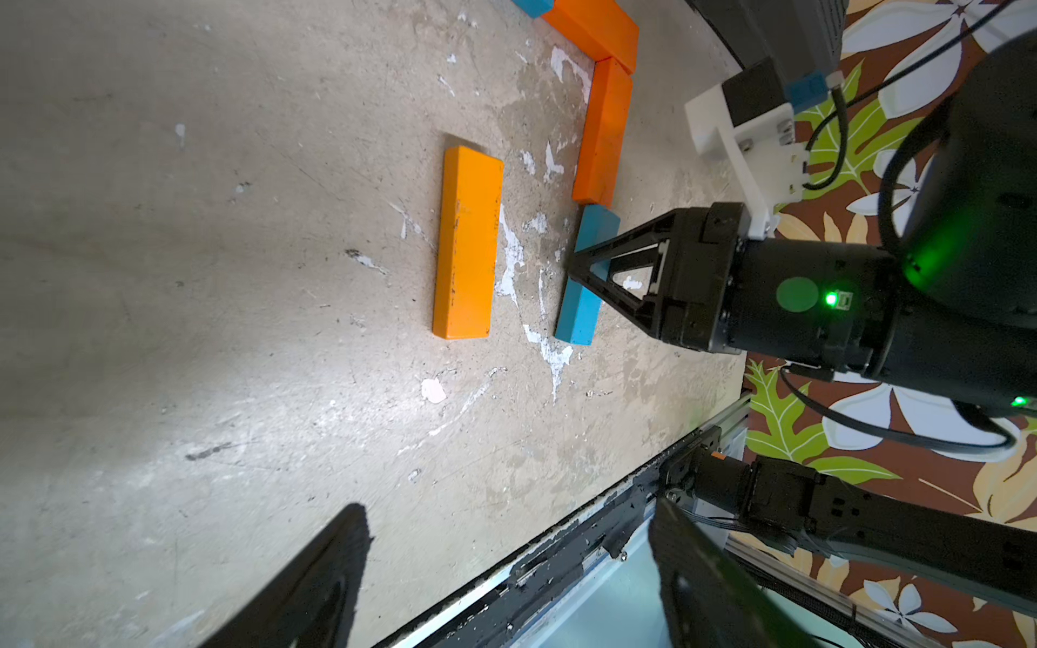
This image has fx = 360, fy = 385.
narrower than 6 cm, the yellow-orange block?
Yes.
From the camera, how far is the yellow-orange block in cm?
18.0
